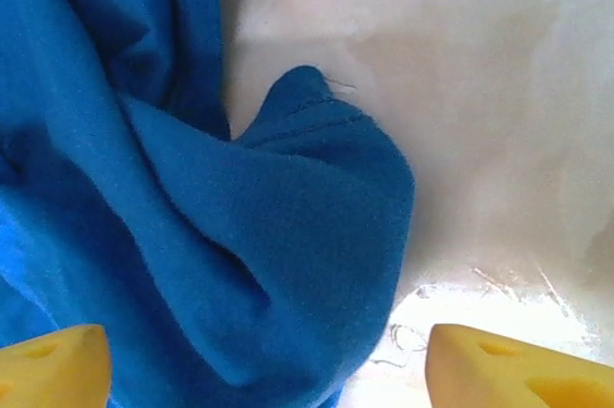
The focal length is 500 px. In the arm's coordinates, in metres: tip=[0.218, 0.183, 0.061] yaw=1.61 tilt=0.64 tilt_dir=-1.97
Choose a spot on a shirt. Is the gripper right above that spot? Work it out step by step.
Shirt: at (115, 107)
Spot straight below the gripper: (307, 317)
Offset right in the picture ~ -0.061 m
Offset up in the picture ~ 0.042 m
Picture right, in the arm's axes = (cos(yaw), sin(yaw)) = (cos(1.61), sin(1.61)) = (-0.039, 0.999)
Picture up, in the arm's axes = (-sin(yaw), cos(yaw)) = (-0.999, -0.039)
Move = offset right * picture right + offset up * picture up = -0.061 * (-0.039, 0.999) + 0.042 * (-0.999, -0.039) = (-0.040, -0.063) m
Target = tip + move = (0.218, 0.183) + (-0.040, -0.063) = (0.178, 0.120) m
Distance to move = sqrt((-0.040)**2 + (-0.063)**2) = 0.075 m
Lined up (within 0.02 m)? 0.075 >= 0.02, so no
